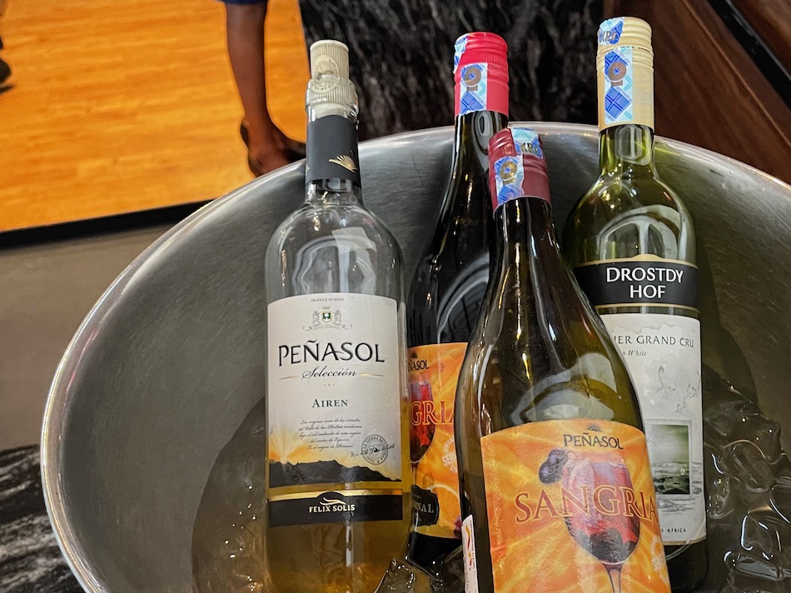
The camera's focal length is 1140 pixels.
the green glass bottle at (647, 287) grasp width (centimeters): 6.0
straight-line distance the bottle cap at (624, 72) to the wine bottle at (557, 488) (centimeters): 23.8
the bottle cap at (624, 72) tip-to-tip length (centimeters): 5.4
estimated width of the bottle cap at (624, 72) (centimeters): 2.8
